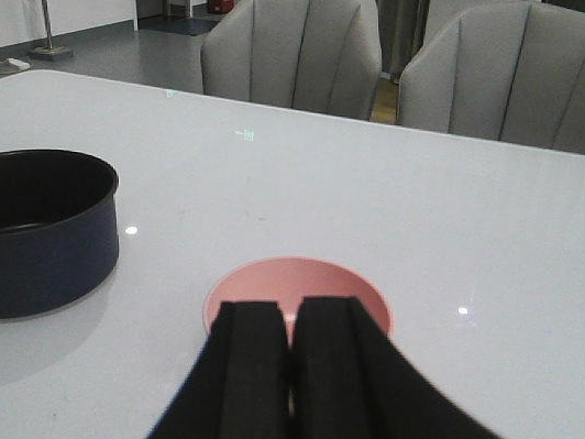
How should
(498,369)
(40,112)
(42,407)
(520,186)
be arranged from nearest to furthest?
(42,407), (498,369), (520,186), (40,112)

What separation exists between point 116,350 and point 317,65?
111.2 centimetres

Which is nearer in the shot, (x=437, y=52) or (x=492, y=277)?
(x=492, y=277)

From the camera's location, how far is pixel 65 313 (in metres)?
0.46

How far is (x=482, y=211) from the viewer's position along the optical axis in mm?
662

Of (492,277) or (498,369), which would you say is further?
(492,277)

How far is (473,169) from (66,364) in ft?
1.92

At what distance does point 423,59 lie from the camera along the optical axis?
1220 millimetres

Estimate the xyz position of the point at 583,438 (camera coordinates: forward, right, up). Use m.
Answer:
(0.383, 0.196, -0.147)

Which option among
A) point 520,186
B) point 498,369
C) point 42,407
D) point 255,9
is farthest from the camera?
point 255,9

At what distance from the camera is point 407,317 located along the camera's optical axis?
1.579 ft

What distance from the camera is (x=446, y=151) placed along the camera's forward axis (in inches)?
32.56

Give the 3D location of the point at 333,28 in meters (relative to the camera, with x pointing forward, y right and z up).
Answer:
(1.355, 0.104, 0.484)

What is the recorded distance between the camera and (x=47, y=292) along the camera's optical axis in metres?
0.45

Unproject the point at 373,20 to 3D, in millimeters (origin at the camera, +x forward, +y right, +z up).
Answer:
(1311, 197, 486)

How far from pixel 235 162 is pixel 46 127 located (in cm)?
32.2

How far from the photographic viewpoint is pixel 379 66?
4.160 ft

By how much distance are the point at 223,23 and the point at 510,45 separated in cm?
69.7

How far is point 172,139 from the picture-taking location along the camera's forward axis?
2.665ft

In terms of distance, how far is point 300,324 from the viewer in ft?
0.35

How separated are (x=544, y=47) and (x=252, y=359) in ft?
4.28

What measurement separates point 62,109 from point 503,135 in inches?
37.61

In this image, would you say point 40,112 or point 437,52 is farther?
point 437,52
